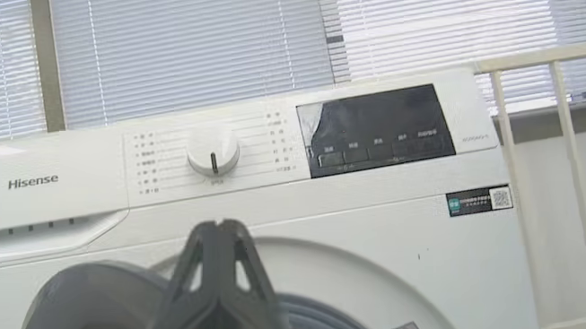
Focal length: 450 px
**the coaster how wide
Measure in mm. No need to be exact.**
I'd need a view that shows the coaster, and this one doesn't.

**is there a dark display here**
yes

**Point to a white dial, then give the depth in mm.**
(x=213, y=154), 440 mm

